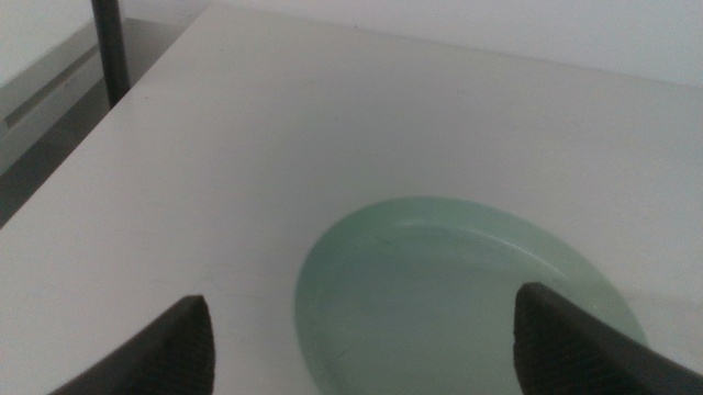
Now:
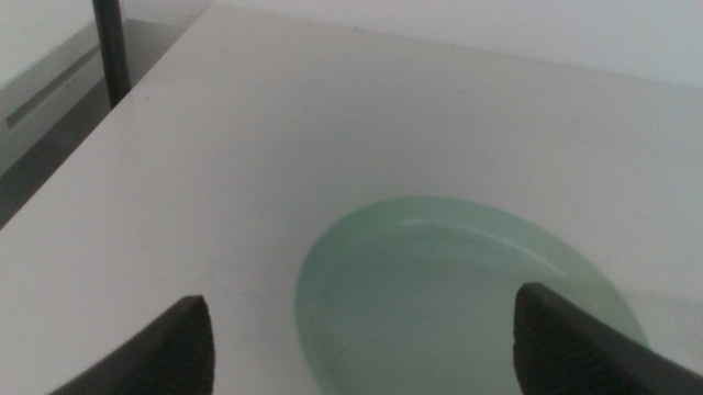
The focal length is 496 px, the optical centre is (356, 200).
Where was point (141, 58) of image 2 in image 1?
[140, 57]
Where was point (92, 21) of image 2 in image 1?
[91, 20]
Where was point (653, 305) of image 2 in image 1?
[653, 306]
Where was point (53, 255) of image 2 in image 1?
[52, 255]
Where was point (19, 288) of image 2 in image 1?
[18, 288]
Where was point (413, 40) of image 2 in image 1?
[413, 39]
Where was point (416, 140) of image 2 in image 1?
[416, 140]
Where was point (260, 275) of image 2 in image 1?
[260, 276]
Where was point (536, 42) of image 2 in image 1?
[536, 41]
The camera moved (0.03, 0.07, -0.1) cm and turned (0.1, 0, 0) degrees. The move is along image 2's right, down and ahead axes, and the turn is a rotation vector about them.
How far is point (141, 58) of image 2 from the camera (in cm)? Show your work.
Match in image 1: (140, 57)
Lens distortion: small
With the camera's turn undone = (140, 57) rotated by (-0.1, 0, 0) degrees = (140, 58)
Disparity in x = 140 - 141 = -1 px, too small to triangulate
Estimated depth ≈ 65.2 cm
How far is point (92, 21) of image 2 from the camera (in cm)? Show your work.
Match in image 1: (91, 20)
Lens distortion: small
With the camera's turn undone = (91, 20) rotated by (-0.1, 0, 0) degrees = (91, 21)
Disparity in x = 91 - 92 = -1 px, too small to triangulate
Estimated depth ≈ 51.8 cm
